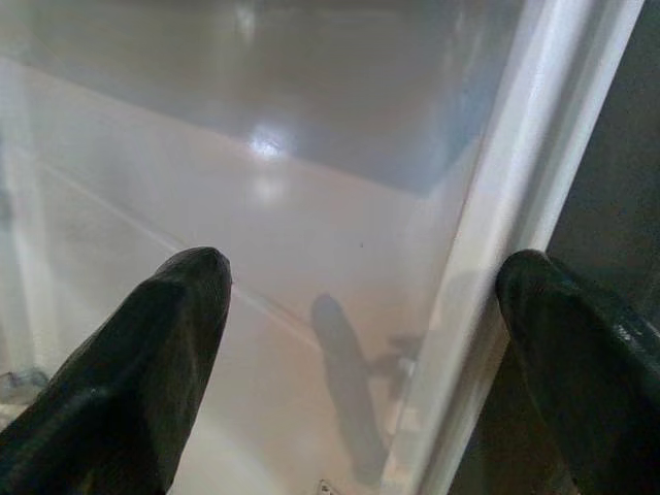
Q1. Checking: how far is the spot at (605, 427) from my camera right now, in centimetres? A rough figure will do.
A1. 6

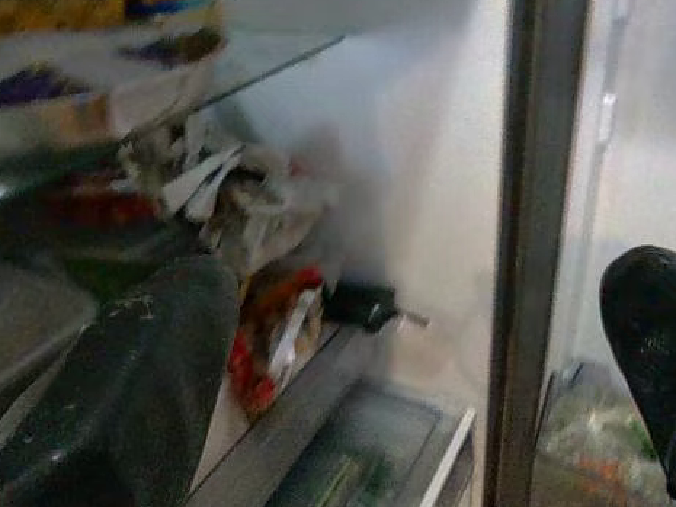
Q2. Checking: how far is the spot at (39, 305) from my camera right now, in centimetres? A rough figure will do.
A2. 41

